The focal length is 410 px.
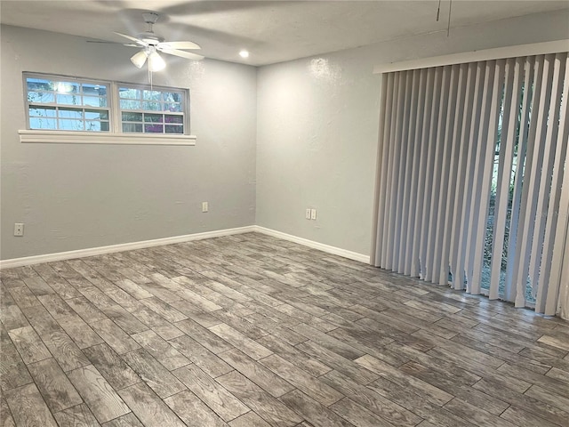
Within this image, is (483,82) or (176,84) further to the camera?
(176,84)

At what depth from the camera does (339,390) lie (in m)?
2.21

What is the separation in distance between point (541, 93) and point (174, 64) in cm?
385

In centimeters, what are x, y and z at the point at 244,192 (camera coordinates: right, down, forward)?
(-58, -30, 585)

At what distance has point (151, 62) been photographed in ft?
12.0

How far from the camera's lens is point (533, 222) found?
10.6ft

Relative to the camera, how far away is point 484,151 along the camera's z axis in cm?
349

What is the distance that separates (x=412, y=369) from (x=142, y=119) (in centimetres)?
404

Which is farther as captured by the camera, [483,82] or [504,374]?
[483,82]

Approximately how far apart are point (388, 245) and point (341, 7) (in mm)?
2320

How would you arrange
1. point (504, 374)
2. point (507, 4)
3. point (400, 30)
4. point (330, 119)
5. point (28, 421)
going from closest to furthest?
point (28, 421) < point (504, 374) < point (507, 4) < point (400, 30) < point (330, 119)

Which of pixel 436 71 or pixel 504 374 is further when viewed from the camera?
pixel 436 71

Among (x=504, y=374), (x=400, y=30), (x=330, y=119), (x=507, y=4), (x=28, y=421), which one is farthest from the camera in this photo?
(x=330, y=119)

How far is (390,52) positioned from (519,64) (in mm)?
1270

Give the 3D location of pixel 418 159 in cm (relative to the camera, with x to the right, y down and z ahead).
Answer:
(129, -52, 395)

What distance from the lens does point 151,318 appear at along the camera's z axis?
306 cm

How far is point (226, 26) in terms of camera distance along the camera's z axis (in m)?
3.68

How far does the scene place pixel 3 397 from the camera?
6.81ft

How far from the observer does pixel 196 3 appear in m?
3.09

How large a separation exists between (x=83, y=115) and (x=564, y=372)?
480 cm

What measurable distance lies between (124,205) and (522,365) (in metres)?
4.16

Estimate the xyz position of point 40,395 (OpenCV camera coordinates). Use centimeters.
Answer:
(-126, 94, 210)

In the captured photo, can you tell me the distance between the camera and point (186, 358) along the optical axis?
2510 millimetres
